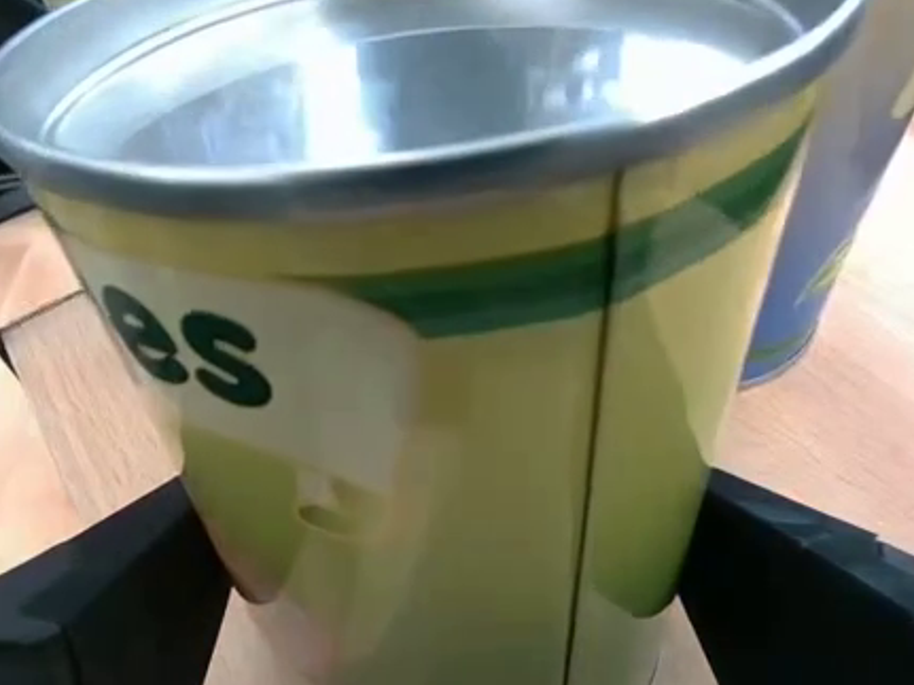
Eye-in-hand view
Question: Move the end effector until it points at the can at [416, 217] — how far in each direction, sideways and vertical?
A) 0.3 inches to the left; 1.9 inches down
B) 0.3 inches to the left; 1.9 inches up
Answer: B) 0.3 inches to the left; 1.9 inches up

